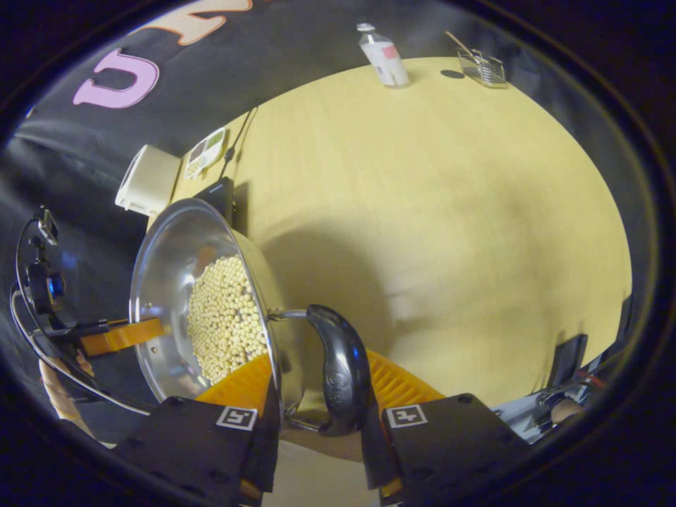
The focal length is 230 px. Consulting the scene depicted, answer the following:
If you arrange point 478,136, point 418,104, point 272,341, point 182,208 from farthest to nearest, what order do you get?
1. point 418,104
2. point 478,136
3. point 182,208
4. point 272,341

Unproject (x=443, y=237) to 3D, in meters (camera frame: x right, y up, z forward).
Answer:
(0.119, 0.021, 0.234)

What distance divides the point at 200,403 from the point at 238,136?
570mm

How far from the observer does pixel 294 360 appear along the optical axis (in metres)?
0.11

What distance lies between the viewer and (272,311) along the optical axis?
10.8 cm

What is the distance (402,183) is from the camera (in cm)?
26.8

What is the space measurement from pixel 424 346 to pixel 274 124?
0.55 metres

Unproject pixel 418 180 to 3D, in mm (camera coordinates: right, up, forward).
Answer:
(104, 105, 261)

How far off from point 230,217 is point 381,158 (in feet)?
0.83

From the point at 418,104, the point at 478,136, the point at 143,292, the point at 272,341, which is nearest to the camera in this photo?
the point at 272,341

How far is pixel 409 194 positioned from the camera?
261 mm

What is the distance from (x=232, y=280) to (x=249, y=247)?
0.09 meters

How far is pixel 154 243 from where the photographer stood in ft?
0.66

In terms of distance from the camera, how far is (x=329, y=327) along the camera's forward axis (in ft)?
0.31

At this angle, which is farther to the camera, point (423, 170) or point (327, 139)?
point (327, 139)

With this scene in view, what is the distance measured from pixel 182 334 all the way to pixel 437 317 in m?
0.31

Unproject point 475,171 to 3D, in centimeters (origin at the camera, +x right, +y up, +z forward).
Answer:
(18.0, 12.0, 23.3)

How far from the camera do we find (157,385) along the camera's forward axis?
15.5 centimetres

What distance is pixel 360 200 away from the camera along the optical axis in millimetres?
286

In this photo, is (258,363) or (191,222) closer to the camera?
(258,363)

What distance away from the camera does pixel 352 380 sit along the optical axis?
0.266 ft

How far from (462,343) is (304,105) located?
567 millimetres

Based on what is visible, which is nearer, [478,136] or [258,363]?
[258,363]
